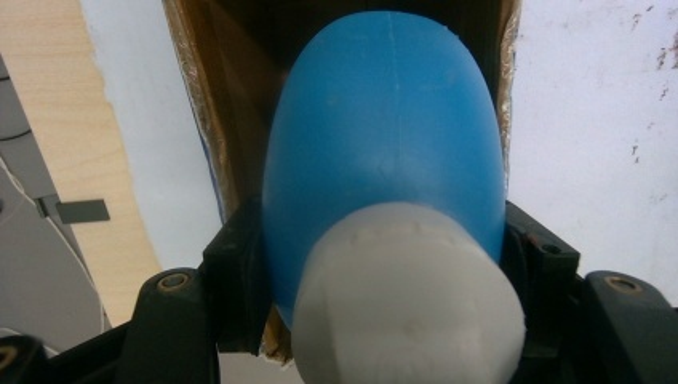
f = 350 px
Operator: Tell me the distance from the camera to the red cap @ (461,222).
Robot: not visible
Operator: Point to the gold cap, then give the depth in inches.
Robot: not in frame
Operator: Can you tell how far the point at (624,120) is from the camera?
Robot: ~10.7 inches
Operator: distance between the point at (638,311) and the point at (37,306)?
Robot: ~60.9 inches
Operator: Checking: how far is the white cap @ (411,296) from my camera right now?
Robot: ~2.0 inches
